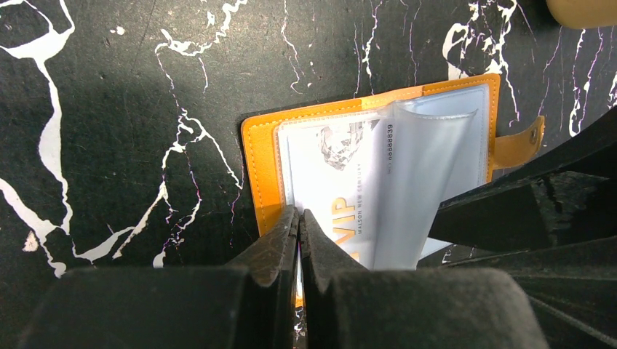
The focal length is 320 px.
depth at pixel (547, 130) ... 9.1 inches.
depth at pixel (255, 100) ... 5.3 inches.
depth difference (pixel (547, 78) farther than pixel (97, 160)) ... 3.9 inches.
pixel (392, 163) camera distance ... 6.3 inches.
